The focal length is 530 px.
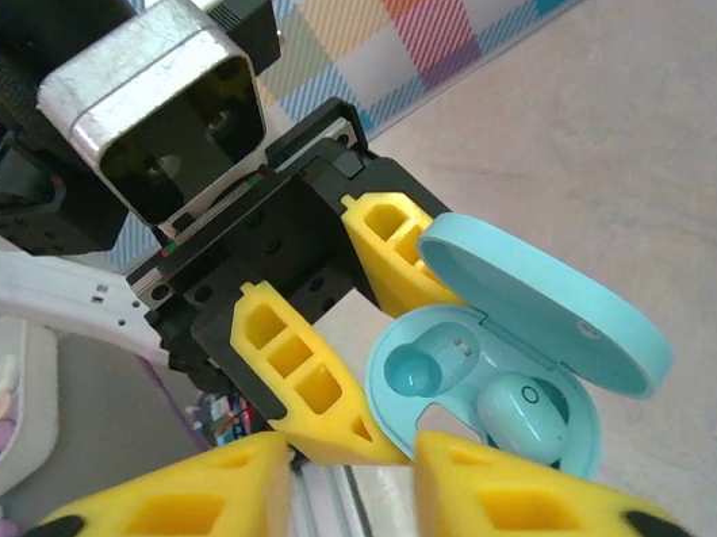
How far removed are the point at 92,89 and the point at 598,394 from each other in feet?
1.337

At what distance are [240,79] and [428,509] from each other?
0.310 feet

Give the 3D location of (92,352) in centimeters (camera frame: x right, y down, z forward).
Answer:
(-36.6, 11.6, 72.0)

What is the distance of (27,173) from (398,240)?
18.6 centimetres

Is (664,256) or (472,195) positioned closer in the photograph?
(664,256)

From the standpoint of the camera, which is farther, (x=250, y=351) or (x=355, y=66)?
(x=355, y=66)

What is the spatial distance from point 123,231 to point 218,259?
64.6cm

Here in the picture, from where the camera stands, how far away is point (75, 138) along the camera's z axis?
104mm

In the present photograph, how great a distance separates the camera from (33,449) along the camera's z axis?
627 mm

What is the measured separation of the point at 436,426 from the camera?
0.127 meters

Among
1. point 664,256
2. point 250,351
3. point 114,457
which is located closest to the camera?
point 250,351

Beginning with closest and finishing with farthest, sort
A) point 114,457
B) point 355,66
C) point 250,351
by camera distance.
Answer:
point 250,351, point 114,457, point 355,66

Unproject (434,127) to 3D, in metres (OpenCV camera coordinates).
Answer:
(0.090, -0.167, 0.630)

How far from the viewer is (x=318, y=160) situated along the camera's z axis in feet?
0.549

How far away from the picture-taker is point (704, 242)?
0.428 metres

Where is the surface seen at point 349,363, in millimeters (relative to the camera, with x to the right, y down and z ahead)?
(-9, 93, 526)

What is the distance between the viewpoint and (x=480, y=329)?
5.36 inches

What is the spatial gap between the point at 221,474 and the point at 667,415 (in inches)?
15.59

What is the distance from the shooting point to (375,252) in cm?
15.5

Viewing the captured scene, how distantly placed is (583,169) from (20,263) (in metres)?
0.495

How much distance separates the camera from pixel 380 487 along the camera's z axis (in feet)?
1.476

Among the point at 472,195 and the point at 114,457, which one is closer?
the point at 472,195

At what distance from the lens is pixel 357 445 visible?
135 millimetres
